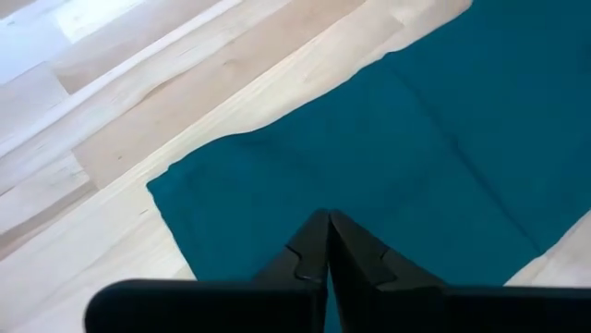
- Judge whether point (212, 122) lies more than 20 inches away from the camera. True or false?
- False
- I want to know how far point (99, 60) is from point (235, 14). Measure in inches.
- From point (99, 60) to point (235, 14) it is 5.4 inches.
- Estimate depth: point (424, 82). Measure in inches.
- The camera is separated from point (424, 82) by 11.1 inches.
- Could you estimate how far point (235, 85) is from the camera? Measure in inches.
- Point (235, 85) has a depth from the camera of 11.0 inches.
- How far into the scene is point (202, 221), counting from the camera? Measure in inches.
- From where the picture was taken, point (202, 221) is about 9.6 inches away.
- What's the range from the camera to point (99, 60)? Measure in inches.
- The z-distance from the camera to point (99, 60) is 11.1 inches.
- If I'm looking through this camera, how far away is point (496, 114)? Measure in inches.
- The distance from the camera to point (496, 114) is 10.9 inches.
